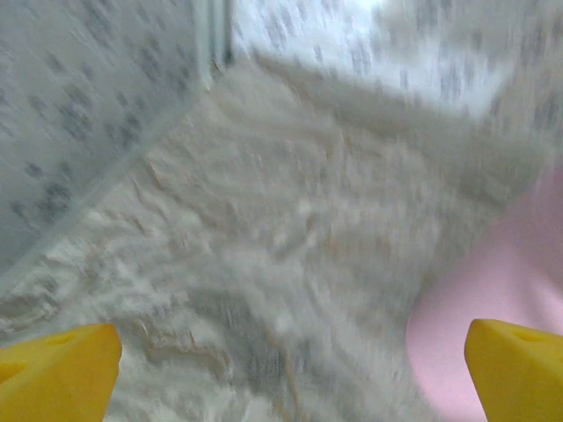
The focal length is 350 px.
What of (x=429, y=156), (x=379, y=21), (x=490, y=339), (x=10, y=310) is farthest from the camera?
(x=379, y=21)

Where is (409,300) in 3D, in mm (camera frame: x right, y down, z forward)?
(94, 68, 262)

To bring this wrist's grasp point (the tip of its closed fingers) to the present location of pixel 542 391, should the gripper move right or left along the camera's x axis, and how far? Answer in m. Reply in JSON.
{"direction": "right", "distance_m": 0.048}

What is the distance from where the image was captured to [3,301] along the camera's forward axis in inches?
8.92

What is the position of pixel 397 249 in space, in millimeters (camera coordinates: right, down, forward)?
(94, 32, 292)

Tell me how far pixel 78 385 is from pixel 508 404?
0.097 metres

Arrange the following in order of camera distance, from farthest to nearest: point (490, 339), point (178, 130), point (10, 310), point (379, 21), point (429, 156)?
1. point (379, 21)
2. point (429, 156)
3. point (178, 130)
4. point (10, 310)
5. point (490, 339)

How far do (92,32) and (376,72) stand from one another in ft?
1.059

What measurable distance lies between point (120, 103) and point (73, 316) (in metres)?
0.227

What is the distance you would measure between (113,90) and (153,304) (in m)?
0.225

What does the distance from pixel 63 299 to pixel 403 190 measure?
0.296m

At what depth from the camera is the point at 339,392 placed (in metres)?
0.217

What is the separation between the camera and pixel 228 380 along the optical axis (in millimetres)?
213

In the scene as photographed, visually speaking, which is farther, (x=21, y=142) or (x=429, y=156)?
(x=429, y=156)

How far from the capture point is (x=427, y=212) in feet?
1.058

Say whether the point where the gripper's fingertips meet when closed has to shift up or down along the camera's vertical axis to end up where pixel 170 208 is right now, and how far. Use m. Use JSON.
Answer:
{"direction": "up", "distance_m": 0.037}

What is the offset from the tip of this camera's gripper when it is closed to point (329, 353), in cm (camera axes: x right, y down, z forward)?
(2.8, 6.1, 13.8)

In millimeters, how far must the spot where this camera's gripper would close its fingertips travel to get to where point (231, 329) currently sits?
152

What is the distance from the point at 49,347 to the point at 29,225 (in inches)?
10.52

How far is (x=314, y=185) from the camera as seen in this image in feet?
1.071

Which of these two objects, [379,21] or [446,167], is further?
[379,21]

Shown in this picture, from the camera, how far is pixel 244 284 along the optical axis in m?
0.255

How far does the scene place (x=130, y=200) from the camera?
0.952 ft

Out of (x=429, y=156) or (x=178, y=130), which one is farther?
(x=429, y=156)

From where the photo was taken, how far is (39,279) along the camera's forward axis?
0.238 meters

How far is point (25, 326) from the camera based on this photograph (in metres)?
0.218

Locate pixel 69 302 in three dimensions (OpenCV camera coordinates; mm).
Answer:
(-146, 62, 231)
